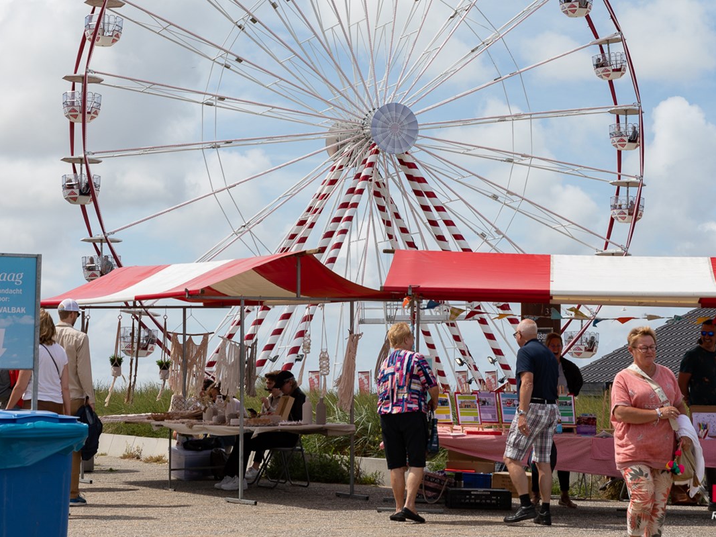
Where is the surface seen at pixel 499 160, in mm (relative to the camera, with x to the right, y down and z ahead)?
(2249, -1721, 19468)

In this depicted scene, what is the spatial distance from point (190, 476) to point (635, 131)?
9.84m

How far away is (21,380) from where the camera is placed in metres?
9.95

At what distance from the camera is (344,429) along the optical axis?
40.6 feet

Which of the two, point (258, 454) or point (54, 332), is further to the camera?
point (258, 454)

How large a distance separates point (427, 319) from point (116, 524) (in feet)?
24.8

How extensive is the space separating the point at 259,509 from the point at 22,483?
13.9 feet

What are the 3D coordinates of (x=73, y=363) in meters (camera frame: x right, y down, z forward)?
(-2.54, 0.85, 11.07)

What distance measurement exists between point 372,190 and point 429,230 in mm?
1064

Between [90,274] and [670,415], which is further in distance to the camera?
[90,274]

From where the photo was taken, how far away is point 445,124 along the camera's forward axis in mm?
18997

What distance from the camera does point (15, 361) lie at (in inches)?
308

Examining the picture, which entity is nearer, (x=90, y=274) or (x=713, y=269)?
(x=713, y=269)

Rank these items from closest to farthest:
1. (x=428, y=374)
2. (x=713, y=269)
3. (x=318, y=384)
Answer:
(x=428, y=374), (x=713, y=269), (x=318, y=384)

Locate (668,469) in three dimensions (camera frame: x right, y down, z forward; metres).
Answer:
(1.83, 1.18, 7.19)

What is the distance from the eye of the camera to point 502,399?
11469 millimetres

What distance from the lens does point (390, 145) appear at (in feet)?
60.1

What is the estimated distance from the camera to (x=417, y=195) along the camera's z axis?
18.3 m

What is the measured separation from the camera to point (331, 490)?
13.0 m

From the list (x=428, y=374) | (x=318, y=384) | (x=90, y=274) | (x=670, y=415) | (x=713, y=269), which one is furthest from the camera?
(x=90, y=274)

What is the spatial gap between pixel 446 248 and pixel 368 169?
1612mm

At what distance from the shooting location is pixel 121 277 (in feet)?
46.9

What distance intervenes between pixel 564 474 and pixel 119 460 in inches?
327
